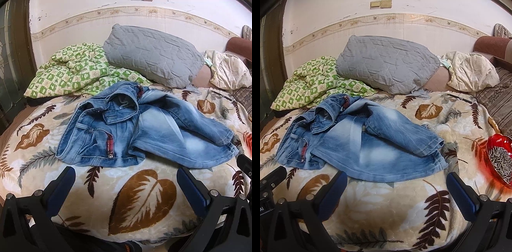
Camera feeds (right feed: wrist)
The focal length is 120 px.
Query: The spot at pixel <394, 66> is how far from the camera? Reply in plain English.
Result: Somewhere near 0.551m.
Query: the depth at the spot at pixel <490, 127>? Reply in plain English.
Result: Roughly 0.317m from the viewpoint.
Query: For this image, determine the depth of the pen at <460, 98>. Reply in plain English.
Result: About 0.566m from the camera.
Query: What's the distance to the spot at pixel <384, 135> from the camera position? Reply in plain English.
Result: The depth is 0.307m.
Query: Tell me how far into the scene the spot at pixel <416, 50> sits, measured from the camera. Reply in plain English.
Result: Its depth is about 0.556m.
Query: Is the spot at pixel <343, 199> less than 0.4m away from where the picture was taken? Return a boolean.
Result: True
Query: Depth estimate for the spot at pixel <449, 91>, please. Reply in plain English.
Result: Depth: 0.655m.
